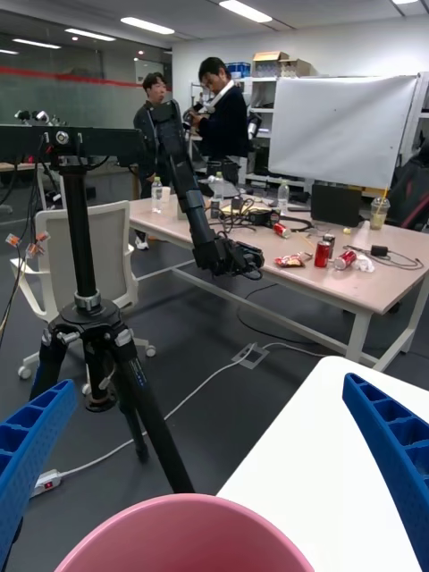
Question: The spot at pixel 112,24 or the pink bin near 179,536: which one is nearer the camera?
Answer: The pink bin near 179,536

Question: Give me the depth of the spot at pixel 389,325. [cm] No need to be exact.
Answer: 250 cm

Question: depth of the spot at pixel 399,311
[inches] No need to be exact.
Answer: 106 in

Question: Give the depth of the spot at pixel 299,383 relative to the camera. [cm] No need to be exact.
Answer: 187 cm

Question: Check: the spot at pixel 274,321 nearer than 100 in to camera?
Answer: Yes

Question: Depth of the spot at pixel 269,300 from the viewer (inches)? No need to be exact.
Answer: 108 in

